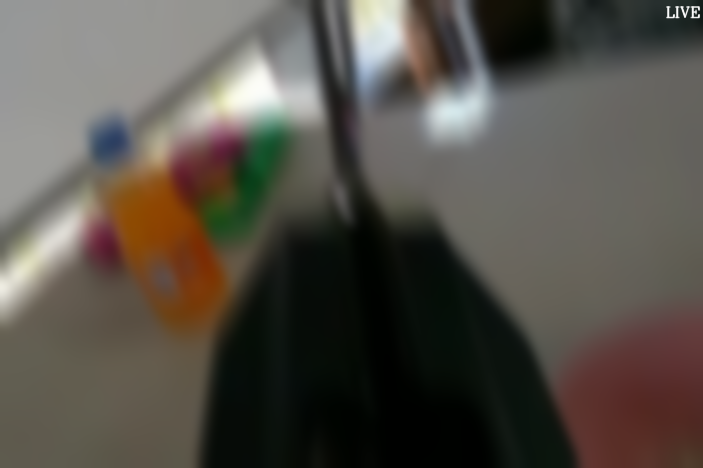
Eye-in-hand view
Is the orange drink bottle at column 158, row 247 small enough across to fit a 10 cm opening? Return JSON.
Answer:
{"estimate": true}
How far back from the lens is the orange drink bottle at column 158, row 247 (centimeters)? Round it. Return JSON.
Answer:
{"estimate_cm": 46}
